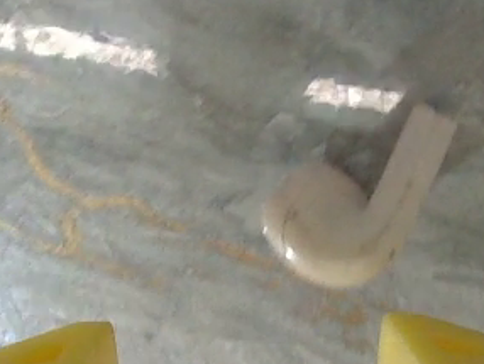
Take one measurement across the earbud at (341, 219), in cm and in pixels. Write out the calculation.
Real size ≈ 2.5 cm
Opposite edges: (278, 254), (439, 168)
Size in pixels = sqrt((439 - 278)^2 + (254 - 168)^2) = 183 px
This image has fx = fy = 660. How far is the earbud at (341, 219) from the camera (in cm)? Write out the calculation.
Depth = focal length * real size / size in pixels = 660 * 2.5 / 183 = 9.0 cm
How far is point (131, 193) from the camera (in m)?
0.111
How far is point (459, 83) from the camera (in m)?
0.087
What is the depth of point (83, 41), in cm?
9.7
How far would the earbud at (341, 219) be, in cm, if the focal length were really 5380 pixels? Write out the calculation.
Depth = focal length * real size / size in pixels = 5380 * 2.5 / 183 = 73.5 cm
